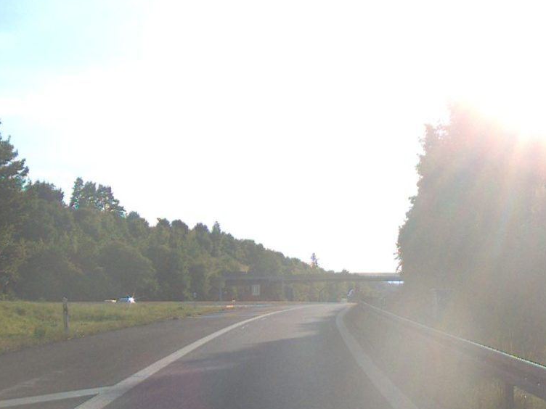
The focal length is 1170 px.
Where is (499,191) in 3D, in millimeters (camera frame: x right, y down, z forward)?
(11012, -608, 56876)

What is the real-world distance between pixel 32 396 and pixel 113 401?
1309mm

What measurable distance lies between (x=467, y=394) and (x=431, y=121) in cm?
4693

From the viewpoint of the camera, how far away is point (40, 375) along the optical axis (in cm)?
1820

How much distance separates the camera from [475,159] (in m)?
57.5

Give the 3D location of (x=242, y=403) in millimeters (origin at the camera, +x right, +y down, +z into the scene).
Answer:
(-385, 2343, 14348)

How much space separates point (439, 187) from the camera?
5688 cm

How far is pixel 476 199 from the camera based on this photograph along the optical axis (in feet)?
186

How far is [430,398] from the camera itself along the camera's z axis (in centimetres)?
1533

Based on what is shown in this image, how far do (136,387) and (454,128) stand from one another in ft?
141

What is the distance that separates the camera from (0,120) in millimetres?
42824

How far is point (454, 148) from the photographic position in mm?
56921

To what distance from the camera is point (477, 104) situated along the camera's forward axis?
58068 mm

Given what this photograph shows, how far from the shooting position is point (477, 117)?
58.1m

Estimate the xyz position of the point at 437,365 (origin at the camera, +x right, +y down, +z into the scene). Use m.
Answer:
(2.63, 2.45, 18.62)
